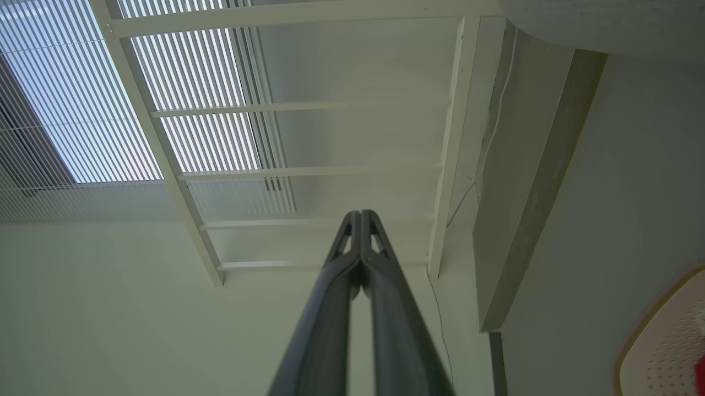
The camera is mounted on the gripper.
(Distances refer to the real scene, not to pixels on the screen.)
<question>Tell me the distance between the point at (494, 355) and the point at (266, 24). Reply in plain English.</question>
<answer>The distance of the point at (494, 355) from the point at (266, 24) is about 127.1 cm.</answer>
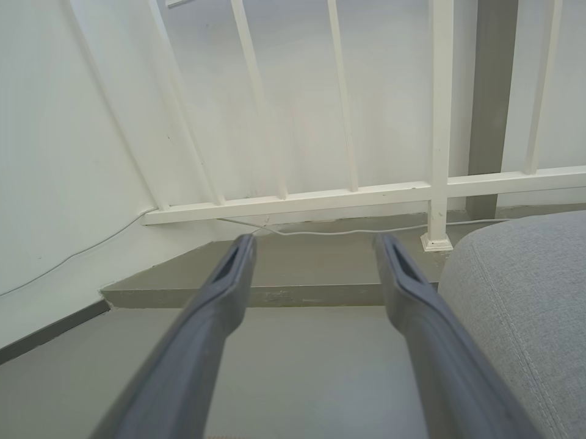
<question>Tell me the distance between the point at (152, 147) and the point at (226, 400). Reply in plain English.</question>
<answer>The distance of the point at (152, 147) from the point at (226, 400) is about 69.9 cm.</answer>
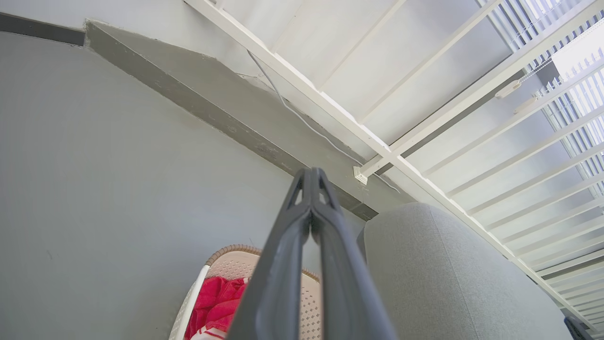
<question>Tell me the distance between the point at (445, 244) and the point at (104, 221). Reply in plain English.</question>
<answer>The distance of the point at (445, 244) from the point at (104, 221) is about 73.1 cm.</answer>
